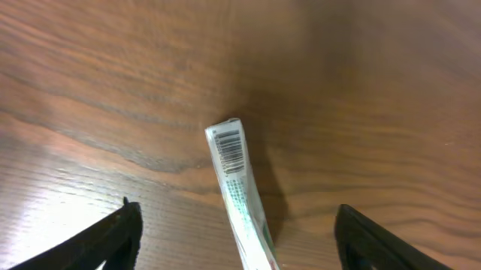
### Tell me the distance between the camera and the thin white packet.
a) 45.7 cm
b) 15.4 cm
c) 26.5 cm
b) 15.4 cm

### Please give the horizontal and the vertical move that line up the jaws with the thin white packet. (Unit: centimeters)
left 0.9 cm, up 0.7 cm

